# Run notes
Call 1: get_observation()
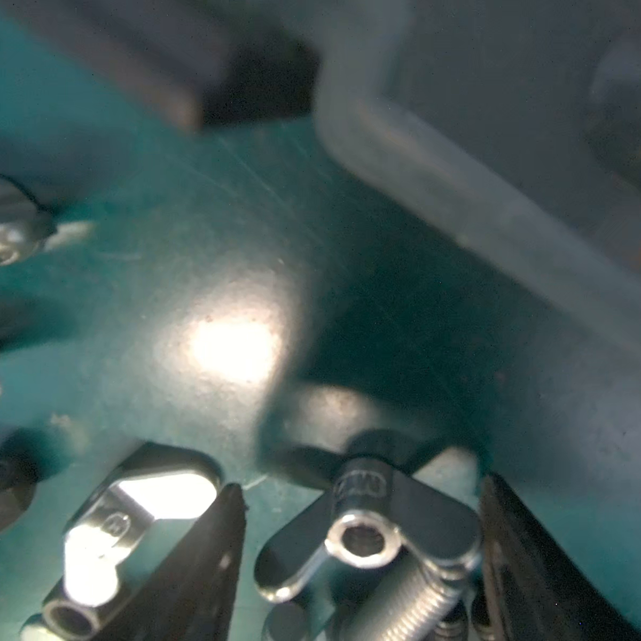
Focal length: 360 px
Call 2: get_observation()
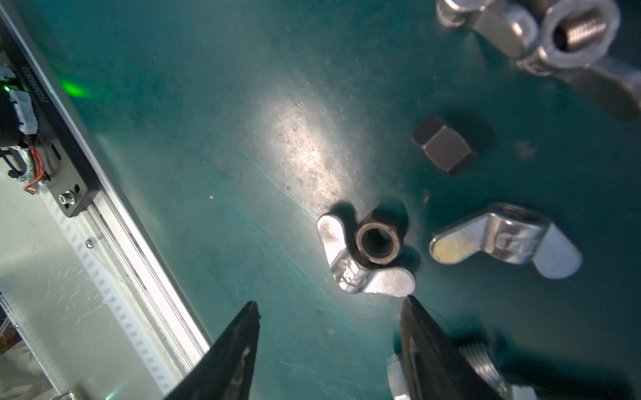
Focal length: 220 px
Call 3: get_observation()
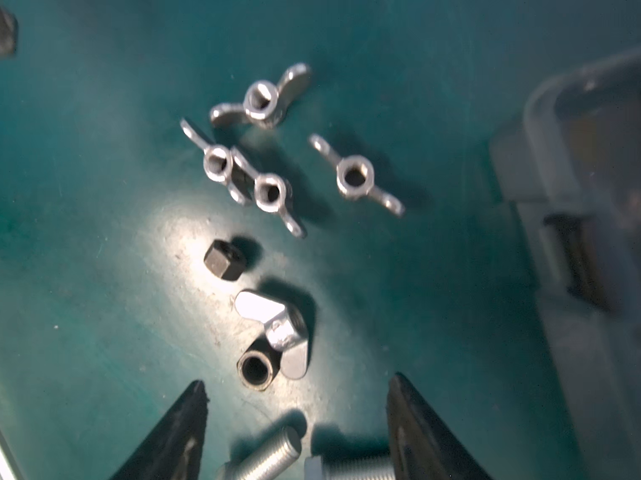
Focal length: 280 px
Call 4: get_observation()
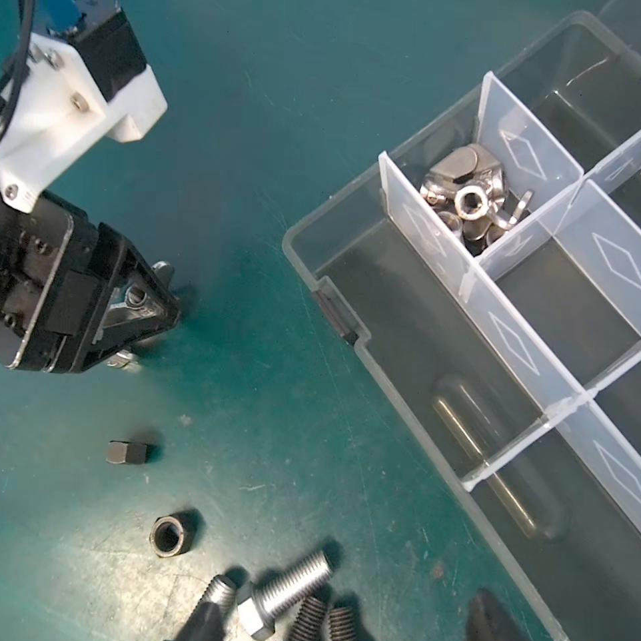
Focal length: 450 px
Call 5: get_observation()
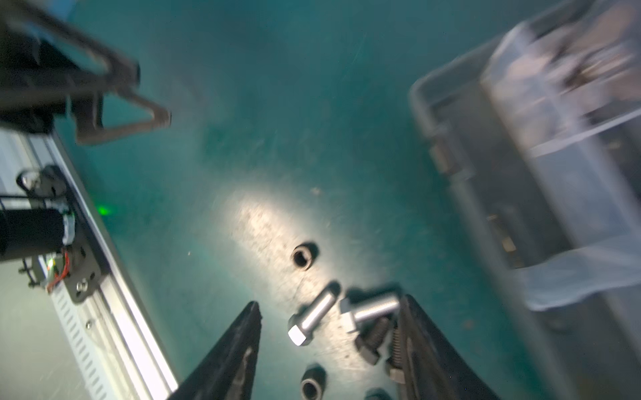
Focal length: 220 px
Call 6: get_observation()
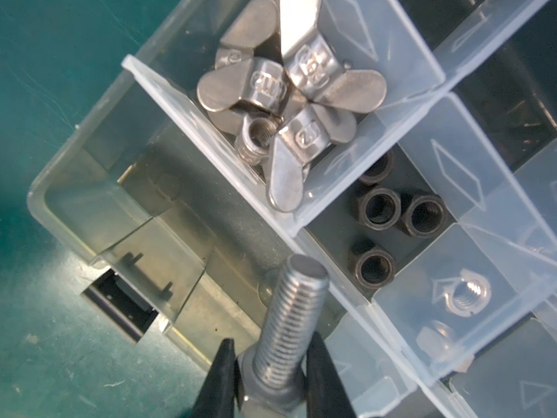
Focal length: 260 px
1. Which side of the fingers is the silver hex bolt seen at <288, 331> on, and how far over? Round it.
right by 1 cm
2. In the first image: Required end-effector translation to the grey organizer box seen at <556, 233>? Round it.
right by 4 cm, up by 7 cm, forward by 1 cm
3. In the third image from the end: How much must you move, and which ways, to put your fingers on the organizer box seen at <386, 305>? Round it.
right by 4 cm, up by 1 cm, forward by 20 cm
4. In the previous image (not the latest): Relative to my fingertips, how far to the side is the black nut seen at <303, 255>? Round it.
left by 2 cm
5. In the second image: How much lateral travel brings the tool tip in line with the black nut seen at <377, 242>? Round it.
right by 3 cm
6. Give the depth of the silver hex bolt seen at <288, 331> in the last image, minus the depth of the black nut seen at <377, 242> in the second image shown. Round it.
-4 cm
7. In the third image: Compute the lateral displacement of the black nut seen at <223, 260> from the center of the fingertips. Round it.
left by 3 cm
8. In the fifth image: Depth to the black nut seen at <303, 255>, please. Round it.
22 cm
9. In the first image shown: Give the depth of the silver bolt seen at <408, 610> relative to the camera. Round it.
9 cm
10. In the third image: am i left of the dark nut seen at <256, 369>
no
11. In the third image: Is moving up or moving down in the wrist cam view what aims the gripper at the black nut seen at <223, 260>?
up
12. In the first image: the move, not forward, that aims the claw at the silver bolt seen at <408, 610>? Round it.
right by 2 cm, down by 2 cm
